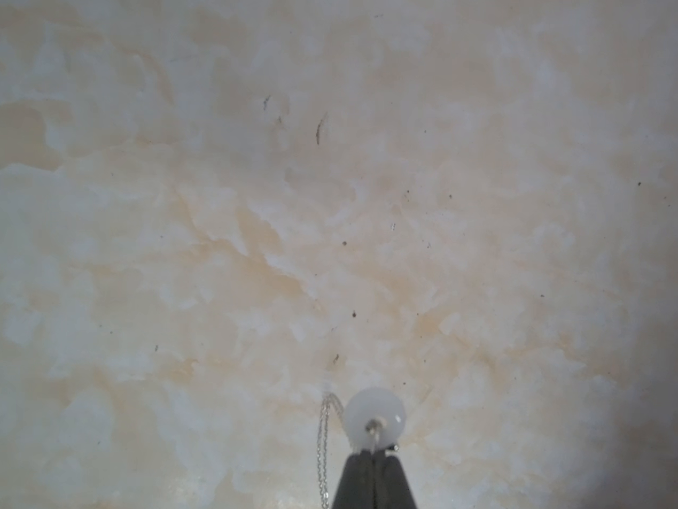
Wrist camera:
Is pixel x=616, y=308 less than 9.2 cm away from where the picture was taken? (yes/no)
no
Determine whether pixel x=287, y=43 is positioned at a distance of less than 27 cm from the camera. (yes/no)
yes
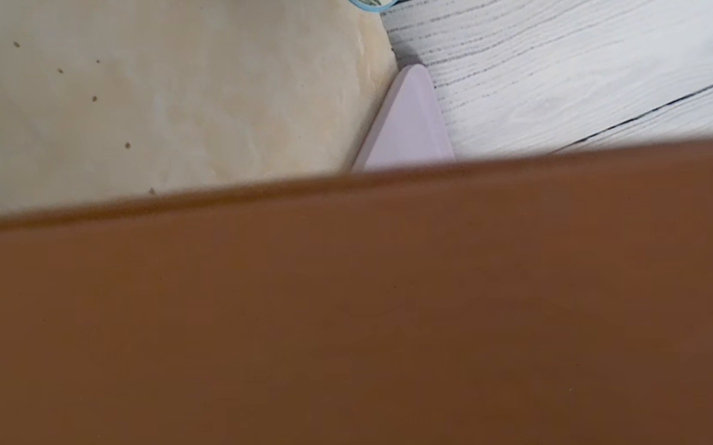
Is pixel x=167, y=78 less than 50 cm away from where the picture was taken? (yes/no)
yes
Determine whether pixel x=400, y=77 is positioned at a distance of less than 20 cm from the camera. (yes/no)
no
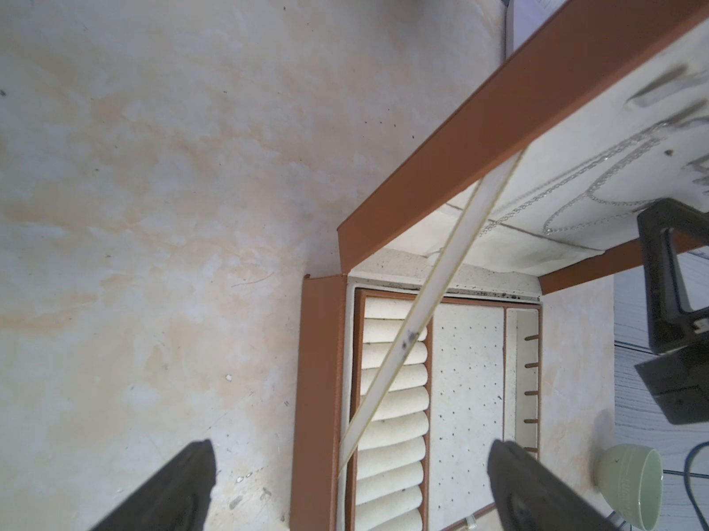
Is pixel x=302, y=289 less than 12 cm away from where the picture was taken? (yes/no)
no
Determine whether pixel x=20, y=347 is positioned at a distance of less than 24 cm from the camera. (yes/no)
yes
